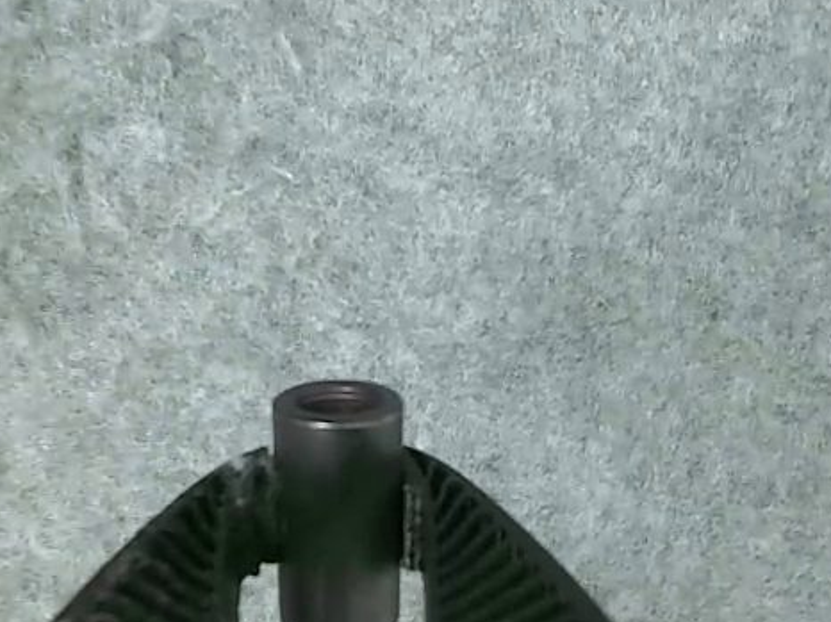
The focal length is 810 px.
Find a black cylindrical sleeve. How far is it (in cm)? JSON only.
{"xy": [339, 539], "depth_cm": 12.5}
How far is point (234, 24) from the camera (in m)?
0.19
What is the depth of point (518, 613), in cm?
9.6
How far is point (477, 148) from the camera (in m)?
0.21
